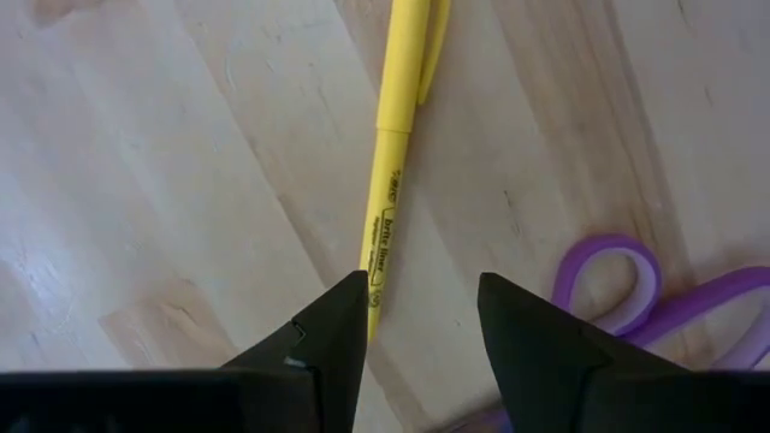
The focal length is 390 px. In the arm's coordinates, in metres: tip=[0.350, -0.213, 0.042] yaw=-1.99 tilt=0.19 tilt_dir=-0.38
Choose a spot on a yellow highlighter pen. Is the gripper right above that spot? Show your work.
Yellow highlighter pen: pixel (395, 168)
Where the gripper would land: (415, 250)
Gap right in the picture ≈ -0.008 m
Gap up in the picture ≈ 0.033 m
Picture right, in the arm's axes = (cos(yaw), sin(yaw)) = (cos(-1.99), sin(-1.99)) = (-0.407, -0.913)
Picture up, in the arm's axes = (-sin(yaw), cos(yaw)) = (0.913, -0.407)
Move = gap right × picture right + gap up × picture up = -0.008 × (-0.407, -0.913) + 0.033 × (0.913, -0.407) = (0.033, -0.006) m
Target = tip + move = (0.350, -0.213) + (0.033, -0.006) = (0.383, -0.219) m
Distance to move = √(0.033² + (-0.006)²) = 0.034 m
Lined up (within 0.02 m)? 0.034 ≥ 0.02, so no
